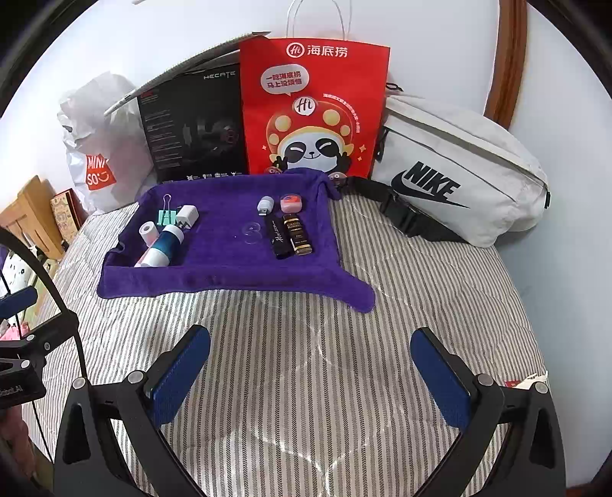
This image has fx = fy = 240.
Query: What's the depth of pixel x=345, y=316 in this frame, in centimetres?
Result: Around 26.2 centimetres
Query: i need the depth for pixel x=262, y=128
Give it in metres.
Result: Around 0.343 metres
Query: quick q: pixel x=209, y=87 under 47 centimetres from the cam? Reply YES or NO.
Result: YES
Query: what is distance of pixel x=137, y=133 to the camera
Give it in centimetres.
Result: Around 31.7 centimetres
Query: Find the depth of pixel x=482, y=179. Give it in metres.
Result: Around 0.272 metres
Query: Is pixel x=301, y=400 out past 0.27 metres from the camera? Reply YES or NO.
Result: NO
